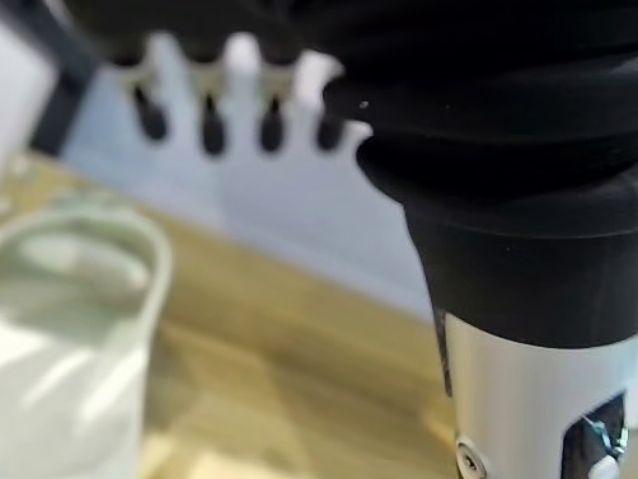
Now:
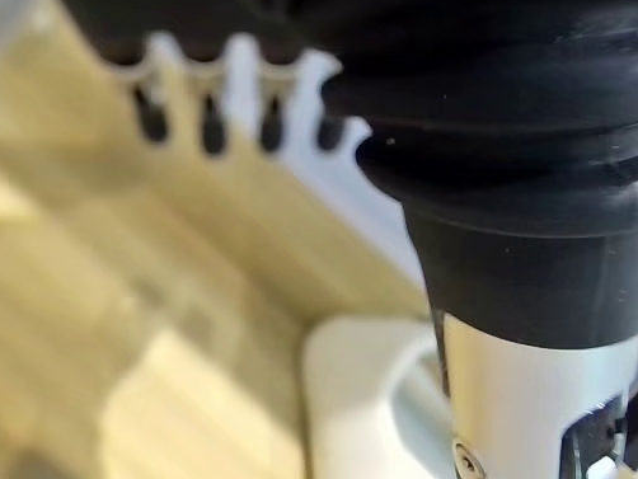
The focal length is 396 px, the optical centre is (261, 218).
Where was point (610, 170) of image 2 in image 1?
on the gripper
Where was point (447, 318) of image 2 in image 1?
on the gripper
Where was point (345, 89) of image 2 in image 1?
on the gripper
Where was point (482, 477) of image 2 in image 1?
on the gripper
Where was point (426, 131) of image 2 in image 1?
on the gripper
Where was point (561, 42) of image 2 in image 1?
on the gripper
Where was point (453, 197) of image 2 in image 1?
on the gripper
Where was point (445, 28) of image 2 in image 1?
on the gripper
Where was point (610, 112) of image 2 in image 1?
on the gripper
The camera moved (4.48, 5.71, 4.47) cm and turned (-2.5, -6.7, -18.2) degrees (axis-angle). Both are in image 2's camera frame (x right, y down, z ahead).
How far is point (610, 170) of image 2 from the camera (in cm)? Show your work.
In image 1: it moves with the camera, so can't triangulate
Depth by eye ~ 6.2 cm
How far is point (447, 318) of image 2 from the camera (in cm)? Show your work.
In image 1: it moves with the camera, so can't triangulate
Depth by eye ~ 9.7 cm
